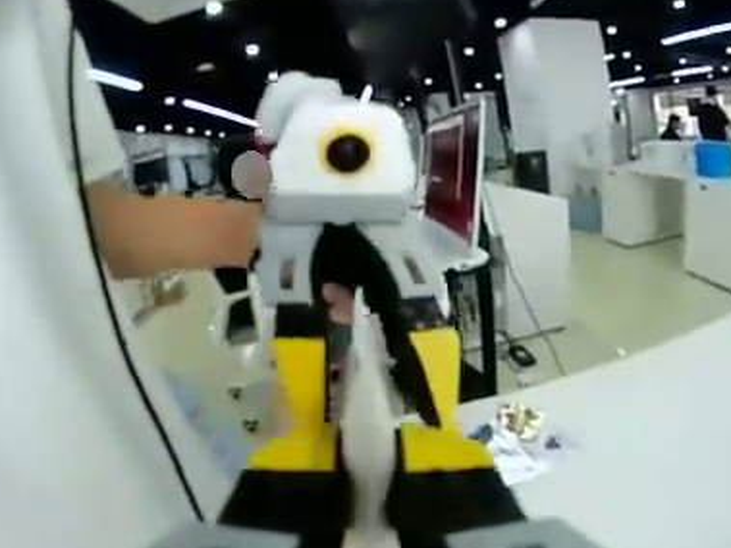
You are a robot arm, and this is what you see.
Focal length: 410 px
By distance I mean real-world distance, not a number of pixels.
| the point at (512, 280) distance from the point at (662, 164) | 201 centimetres |
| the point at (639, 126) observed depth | 449 centimetres |
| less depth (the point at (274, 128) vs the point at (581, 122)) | the point at (274, 128) |
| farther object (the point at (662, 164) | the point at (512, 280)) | the point at (662, 164) |
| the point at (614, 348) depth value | 174 centimetres |
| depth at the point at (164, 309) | 353 centimetres |
